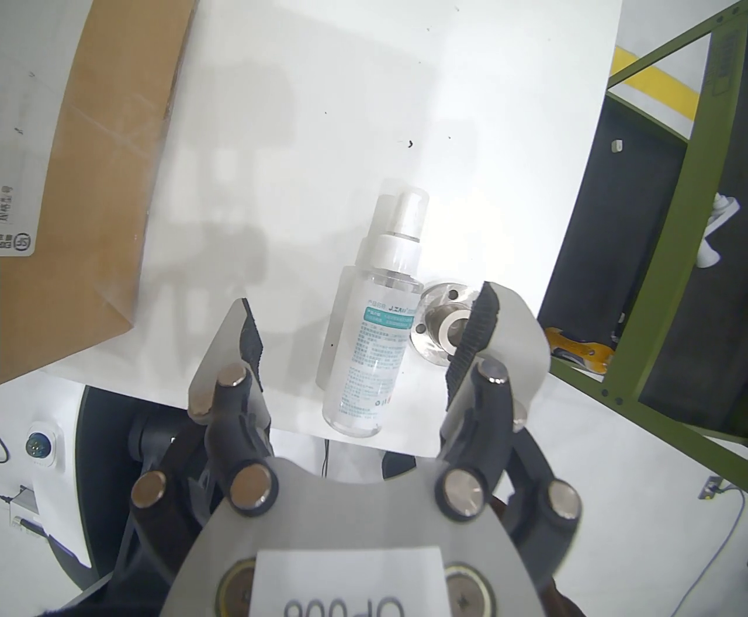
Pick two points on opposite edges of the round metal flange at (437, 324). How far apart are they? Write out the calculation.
Actual span ≈ 5.3 cm
Edge pixels: (425, 357), (454, 283)
Apparent span = √((454 - 425)² + (357 - 283)²) = 79 px
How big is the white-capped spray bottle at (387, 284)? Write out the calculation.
Actual span ≈ 14.5 cm
Edge pixels: (347, 434), (413, 191)
Apparent span = √((413 - 347)² + (434 - 191)²) = 252 px
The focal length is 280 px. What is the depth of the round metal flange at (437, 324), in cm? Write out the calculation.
Distance = focal length · actual span / apparent span = 280 · 5.3 / 79 = 18.8 cm
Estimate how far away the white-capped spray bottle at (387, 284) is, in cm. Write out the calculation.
Distance = focal length · actual span / apparent span = 280 · 14.5 / 252 = 16.1 cm
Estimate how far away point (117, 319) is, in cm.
16.4
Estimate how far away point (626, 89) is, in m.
0.722
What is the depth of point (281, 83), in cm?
16.0
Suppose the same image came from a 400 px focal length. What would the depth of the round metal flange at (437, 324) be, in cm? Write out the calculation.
Distance = focal length · actual span / apparent span = 400 · 5.3 / 79 = 26.8 cm
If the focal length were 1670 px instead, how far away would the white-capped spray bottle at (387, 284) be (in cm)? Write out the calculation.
Distance = focal length · actual span / apparent span = 1670 · 14.5 / 252 = 96.1 cm
